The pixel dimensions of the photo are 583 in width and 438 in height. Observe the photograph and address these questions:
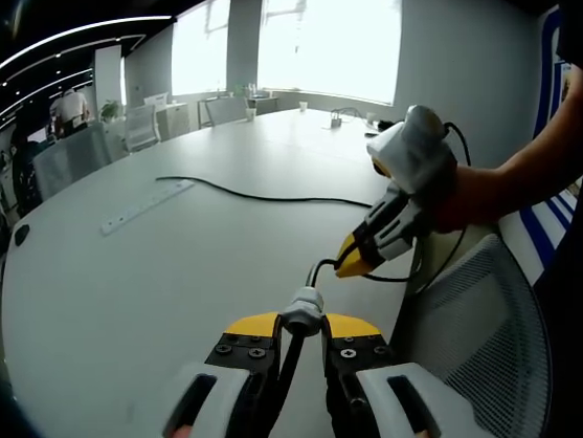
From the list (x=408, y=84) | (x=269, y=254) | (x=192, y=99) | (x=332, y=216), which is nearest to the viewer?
(x=269, y=254)

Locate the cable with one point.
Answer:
(316, 268)

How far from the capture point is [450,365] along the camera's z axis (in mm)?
162

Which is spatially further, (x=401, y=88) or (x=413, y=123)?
(x=401, y=88)

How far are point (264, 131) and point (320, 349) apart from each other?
42.79 inches

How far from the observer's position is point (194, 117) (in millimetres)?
3334

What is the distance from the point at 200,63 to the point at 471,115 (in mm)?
4319

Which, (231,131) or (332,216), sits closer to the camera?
(332,216)

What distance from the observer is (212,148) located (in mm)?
868

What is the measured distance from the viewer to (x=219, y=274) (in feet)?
1.108

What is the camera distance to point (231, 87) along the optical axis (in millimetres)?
3037

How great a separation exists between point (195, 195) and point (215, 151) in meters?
0.368

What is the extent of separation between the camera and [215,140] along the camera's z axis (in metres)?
0.965

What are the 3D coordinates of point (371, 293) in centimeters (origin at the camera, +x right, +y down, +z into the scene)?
(12.2, 11.6, 31.4)

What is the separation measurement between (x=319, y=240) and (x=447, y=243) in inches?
65.70

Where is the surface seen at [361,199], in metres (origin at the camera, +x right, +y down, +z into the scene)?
(0.180, -0.050, 0.549)

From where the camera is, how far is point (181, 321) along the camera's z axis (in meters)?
0.260

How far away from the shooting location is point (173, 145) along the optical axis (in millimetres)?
935
